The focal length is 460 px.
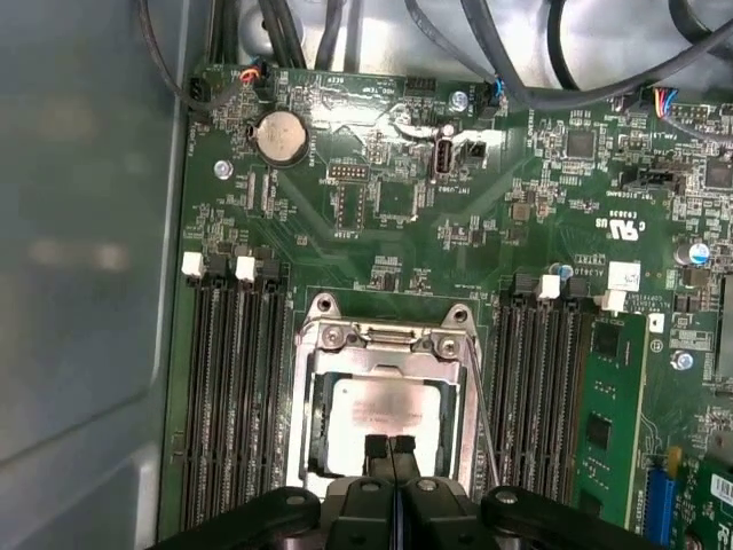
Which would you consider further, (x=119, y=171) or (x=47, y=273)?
(x=119, y=171)

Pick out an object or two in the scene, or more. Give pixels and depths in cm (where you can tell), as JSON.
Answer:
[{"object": "thin wire lever", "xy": [483, 413]}, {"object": "cpu cover", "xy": [308, 413], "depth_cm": 18.5}]

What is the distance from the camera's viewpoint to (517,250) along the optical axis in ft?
0.611

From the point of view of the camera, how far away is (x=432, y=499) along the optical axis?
108mm

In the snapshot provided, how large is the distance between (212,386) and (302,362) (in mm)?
39

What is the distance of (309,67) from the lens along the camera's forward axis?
7.97 inches

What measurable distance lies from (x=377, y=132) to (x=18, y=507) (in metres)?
0.167

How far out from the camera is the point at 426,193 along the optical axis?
0.187 m

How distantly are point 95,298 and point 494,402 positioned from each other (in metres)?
0.150

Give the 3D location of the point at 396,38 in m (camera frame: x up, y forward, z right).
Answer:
(0.107, 0.200, 0.015)

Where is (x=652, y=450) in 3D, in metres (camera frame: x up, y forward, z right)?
(-0.071, 0.186, 0.119)

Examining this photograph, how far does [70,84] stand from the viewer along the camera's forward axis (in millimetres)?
119

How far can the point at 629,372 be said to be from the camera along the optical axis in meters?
0.156

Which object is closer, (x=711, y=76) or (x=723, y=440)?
(x=723, y=440)

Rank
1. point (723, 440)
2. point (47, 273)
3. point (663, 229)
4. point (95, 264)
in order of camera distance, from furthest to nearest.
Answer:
point (663, 229) > point (723, 440) > point (95, 264) > point (47, 273)

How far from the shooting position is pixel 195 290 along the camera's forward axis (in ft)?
0.603

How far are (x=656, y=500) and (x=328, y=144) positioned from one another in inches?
7.70

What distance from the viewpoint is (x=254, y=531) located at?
94 millimetres
